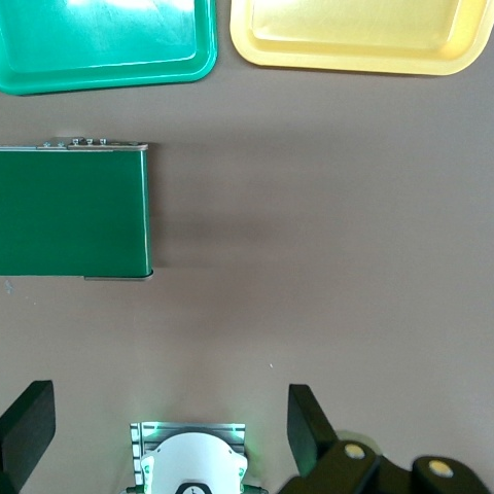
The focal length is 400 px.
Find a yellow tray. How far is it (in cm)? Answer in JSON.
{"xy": [398, 36], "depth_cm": 42.5}
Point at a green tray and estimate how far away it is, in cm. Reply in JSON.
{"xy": [58, 45], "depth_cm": 43.3}
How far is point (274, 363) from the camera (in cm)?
62.2
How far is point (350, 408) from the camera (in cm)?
66.1
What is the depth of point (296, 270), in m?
0.55
